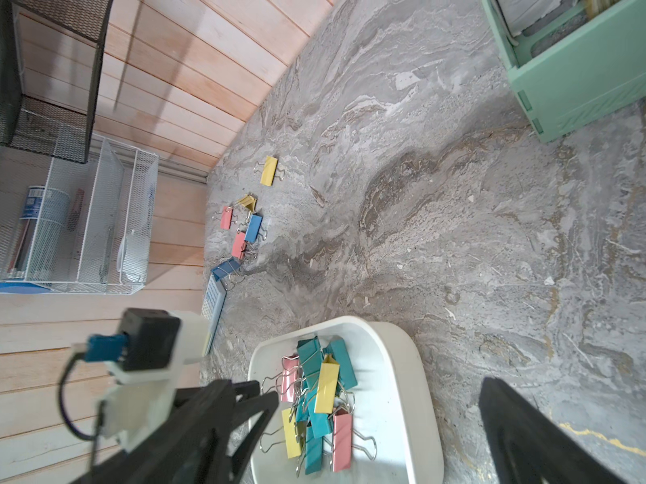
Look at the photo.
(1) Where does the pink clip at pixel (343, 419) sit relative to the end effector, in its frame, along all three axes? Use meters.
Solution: In the end effector's own frame, reaching the pink clip at pixel (343, 419) takes a move of 0.019 meters left, 0.218 meters down and 0.125 meters forward.
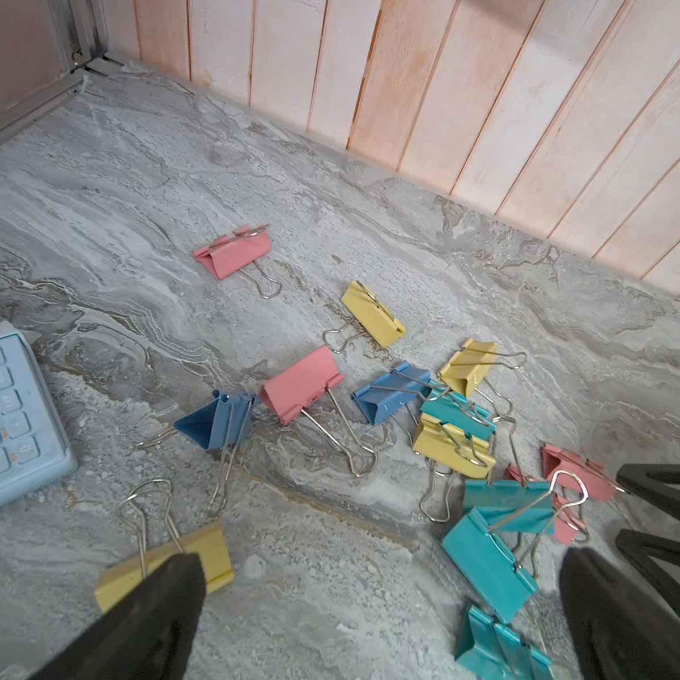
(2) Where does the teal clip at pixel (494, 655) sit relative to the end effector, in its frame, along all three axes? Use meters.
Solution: In the end effector's own frame, reaching the teal clip at pixel (494, 655) takes a move of 0.056 meters right, 0.122 meters down and 0.040 meters forward.
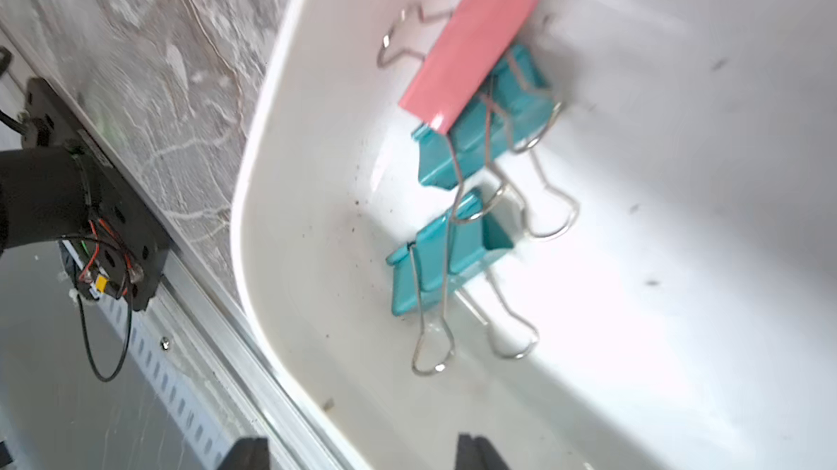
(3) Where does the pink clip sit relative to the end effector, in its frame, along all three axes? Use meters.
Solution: In the end effector's own frame, reaching the pink clip takes a move of 0.036 meters right, 0.068 meters up and 0.088 meters forward.
